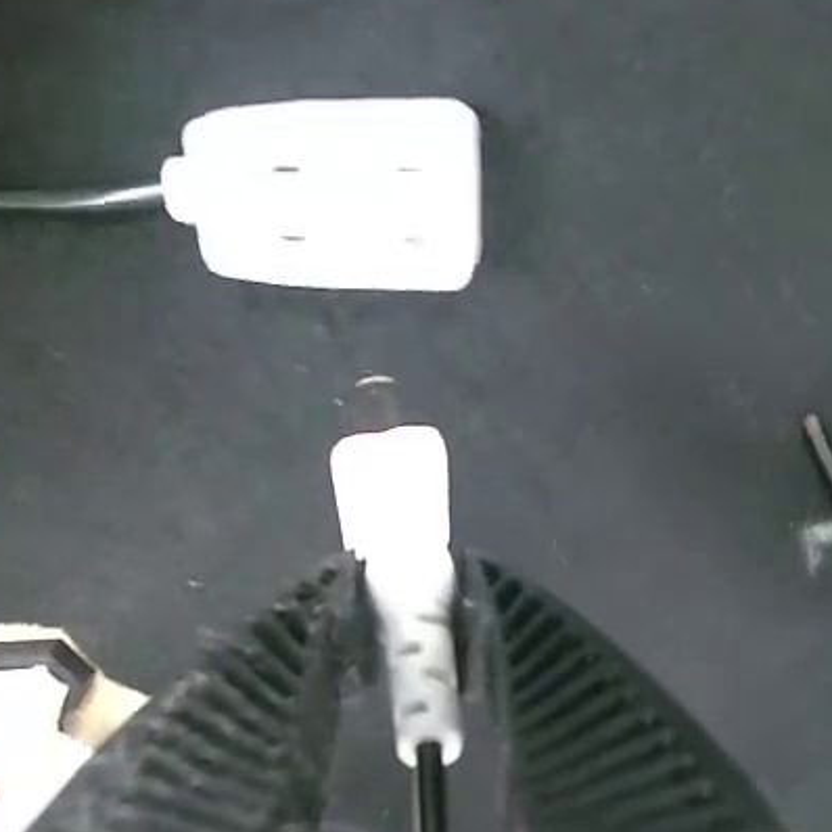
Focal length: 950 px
> Give me the width of the white plug at pixel (x=302, y=191), please.
~1.3 in
> How much does the white plug at pixel (x=302, y=191) measure along its longest side?
~2.3 in
